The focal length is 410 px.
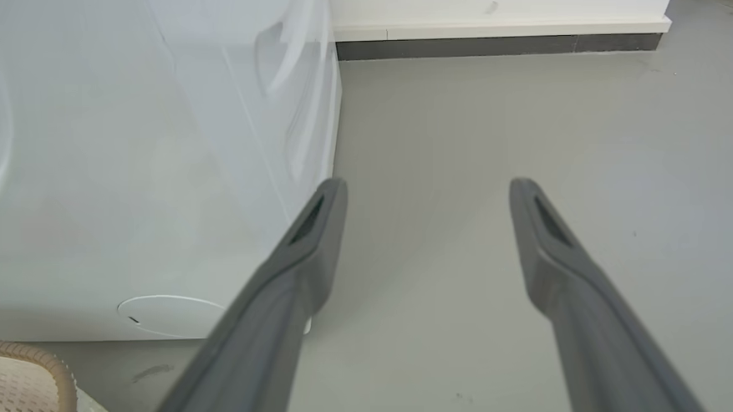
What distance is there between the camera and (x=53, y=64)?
208 millimetres

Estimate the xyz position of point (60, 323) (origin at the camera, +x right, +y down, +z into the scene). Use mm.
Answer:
(-305, 117, 456)

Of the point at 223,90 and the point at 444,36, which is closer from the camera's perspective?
the point at 223,90

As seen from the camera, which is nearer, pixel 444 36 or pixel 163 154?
pixel 163 154

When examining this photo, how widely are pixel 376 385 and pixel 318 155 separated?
0.288 metres

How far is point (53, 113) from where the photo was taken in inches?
9.15

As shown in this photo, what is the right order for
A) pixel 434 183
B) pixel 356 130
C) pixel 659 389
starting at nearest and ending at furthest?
1. pixel 659 389
2. pixel 434 183
3. pixel 356 130

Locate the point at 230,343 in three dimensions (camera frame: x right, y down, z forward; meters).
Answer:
(-0.022, 0.022, 0.072)

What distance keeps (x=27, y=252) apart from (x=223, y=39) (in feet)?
0.771

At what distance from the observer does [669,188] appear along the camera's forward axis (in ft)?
1.910

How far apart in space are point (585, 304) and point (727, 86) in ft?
3.172

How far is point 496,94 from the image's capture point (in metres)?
0.759

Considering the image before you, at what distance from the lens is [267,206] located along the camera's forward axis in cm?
34.4

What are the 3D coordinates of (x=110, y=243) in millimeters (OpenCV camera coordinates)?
(-189, 27, 333)

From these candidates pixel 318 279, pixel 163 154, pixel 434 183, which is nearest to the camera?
pixel 318 279

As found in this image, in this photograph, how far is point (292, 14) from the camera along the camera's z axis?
0.440m

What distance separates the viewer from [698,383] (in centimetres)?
41.8

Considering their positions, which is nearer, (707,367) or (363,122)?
(707,367)

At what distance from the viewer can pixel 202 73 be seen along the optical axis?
23.5cm

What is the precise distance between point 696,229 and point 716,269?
0.065 m

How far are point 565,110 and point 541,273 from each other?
73.5cm

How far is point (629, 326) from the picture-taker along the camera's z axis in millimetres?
66
